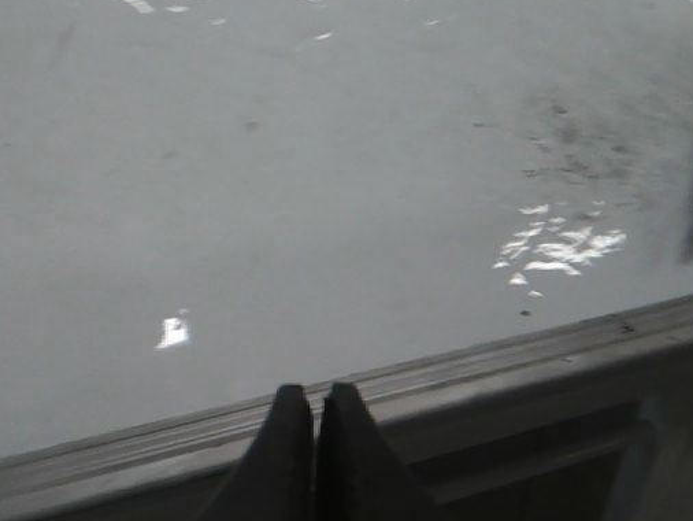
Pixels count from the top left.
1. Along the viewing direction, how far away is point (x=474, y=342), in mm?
Approx. 246 mm.
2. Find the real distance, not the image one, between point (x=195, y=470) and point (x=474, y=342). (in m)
Approx. 0.106 m.
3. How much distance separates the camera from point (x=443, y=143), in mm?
Approx. 250 mm.
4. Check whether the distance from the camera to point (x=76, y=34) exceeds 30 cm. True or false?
False.
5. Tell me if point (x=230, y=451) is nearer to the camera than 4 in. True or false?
False.
